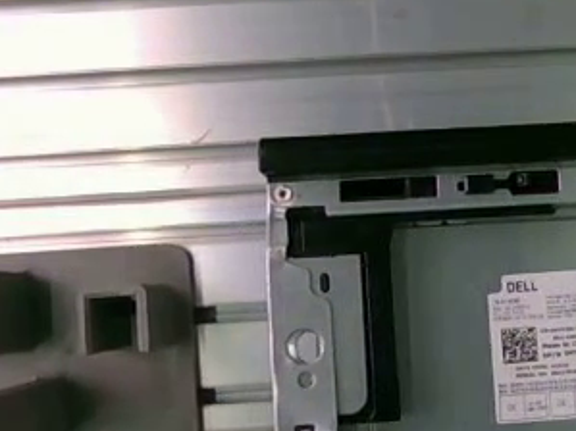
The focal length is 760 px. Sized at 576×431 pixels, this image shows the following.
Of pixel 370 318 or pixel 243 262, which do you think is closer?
pixel 370 318

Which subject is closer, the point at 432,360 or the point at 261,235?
the point at 432,360

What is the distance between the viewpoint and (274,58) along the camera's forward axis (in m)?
0.39

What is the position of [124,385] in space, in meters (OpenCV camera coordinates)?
(-0.078, 0.083, 0.378)

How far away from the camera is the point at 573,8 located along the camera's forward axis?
1.231 feet

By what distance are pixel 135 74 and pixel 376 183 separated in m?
0.22

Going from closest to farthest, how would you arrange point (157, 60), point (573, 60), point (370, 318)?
point (370, 318) < point (573, 60) < point (157, 60)

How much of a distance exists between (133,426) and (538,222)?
241mm

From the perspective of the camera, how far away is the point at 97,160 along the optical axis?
0.40 meters

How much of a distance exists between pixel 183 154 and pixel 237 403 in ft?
0.41

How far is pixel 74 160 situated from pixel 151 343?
10.9 cm

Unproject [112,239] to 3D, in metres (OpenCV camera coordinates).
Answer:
(-0.085, 0.012, 0.391)

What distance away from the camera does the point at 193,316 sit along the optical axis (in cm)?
38.1

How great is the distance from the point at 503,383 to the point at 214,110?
229mm

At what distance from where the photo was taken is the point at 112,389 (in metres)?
0.38

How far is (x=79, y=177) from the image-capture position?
0.40 m

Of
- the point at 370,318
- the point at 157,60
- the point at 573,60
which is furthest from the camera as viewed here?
the point at 157,60

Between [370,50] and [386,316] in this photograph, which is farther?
[370,50]

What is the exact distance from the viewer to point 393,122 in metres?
0.38

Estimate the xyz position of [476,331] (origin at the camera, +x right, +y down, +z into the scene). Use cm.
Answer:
(5.4, 3.3, 21.1)

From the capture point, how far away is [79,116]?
399 millimetres

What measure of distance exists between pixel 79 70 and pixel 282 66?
10.1cm

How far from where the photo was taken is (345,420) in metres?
0.20
